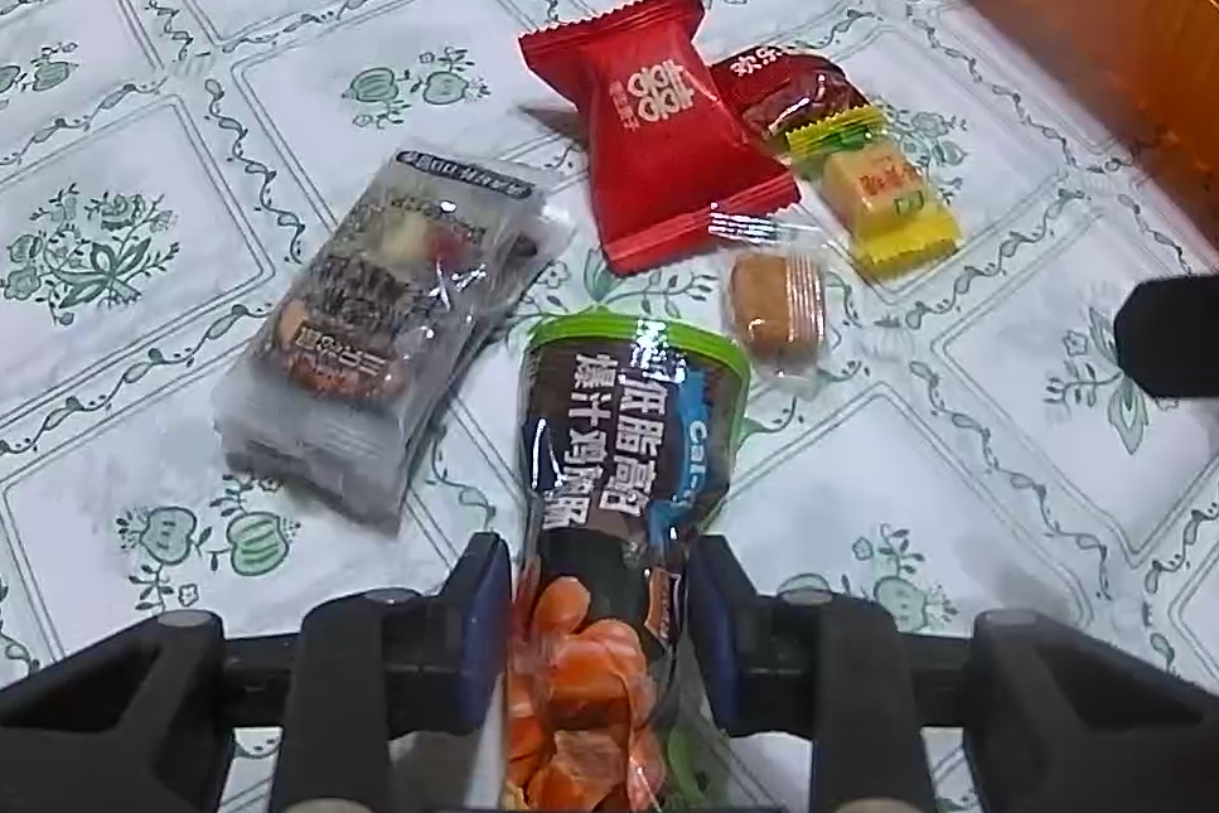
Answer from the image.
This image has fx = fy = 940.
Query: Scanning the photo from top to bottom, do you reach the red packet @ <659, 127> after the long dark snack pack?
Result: no
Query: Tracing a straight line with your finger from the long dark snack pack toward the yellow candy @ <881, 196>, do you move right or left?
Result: right
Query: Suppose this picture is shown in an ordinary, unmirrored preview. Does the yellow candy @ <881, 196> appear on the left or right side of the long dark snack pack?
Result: right
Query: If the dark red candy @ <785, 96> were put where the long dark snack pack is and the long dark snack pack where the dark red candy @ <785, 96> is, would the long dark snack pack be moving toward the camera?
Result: no
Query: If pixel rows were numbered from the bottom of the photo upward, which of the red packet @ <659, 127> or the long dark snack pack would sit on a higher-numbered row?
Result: the red packet
